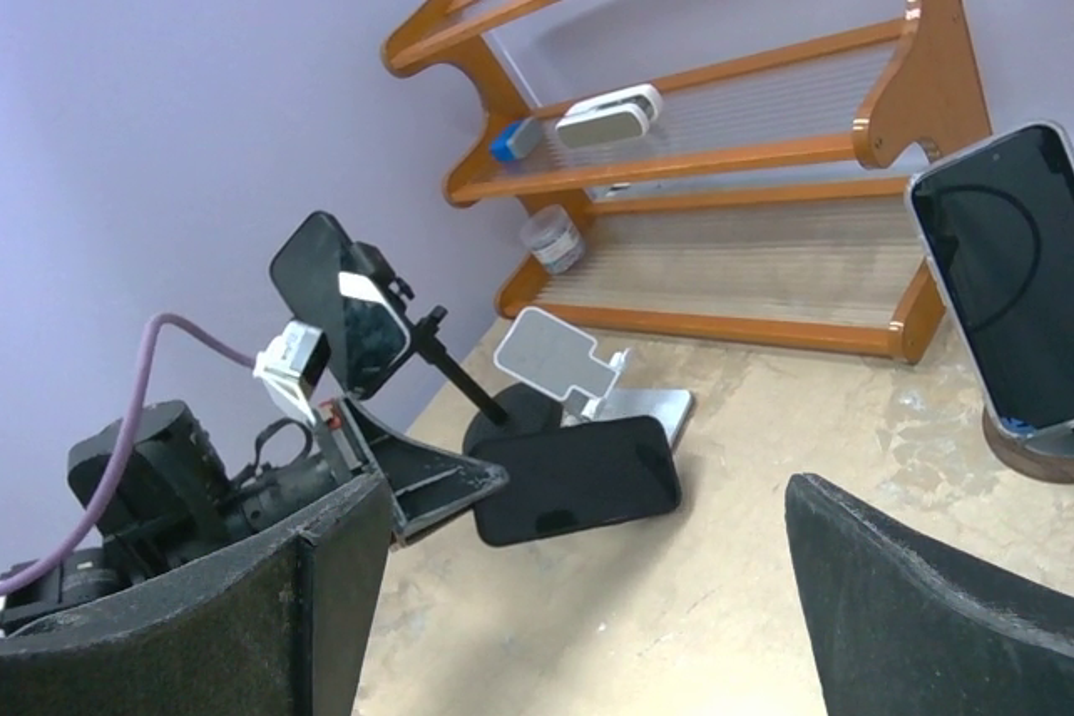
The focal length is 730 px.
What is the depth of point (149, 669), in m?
0.069
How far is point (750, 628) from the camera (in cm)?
45.1
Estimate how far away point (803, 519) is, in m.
0.138
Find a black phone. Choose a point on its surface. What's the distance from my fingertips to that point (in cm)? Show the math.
Where the fingertips would meet: at (587, 487), depth ≈ 15.0 cm
Black phone: at (594, 477), depth ≈ 52.0 cm
Ahead = object depth - fingertip depth = 52.0 - 15.0 = 37.0 cm
Right of the fingertips ≈ 0.1 cm
Down from the fingertips ≈ 3.0 cm
Straight-line distance = √(ahead² + right² + down²) = √(37.0² + 0.1² + 3.0²) = 37.1 cm
